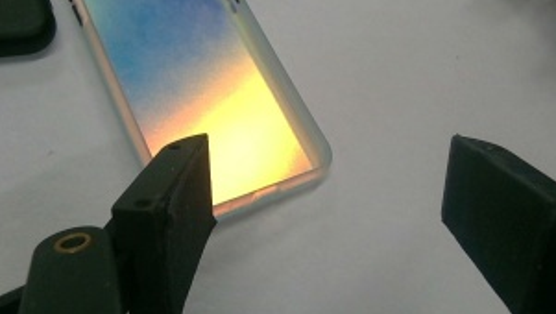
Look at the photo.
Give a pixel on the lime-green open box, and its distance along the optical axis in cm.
This image doesn't seem to have a lime-green open box in it.
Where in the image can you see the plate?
This photo doesn't show any plate.
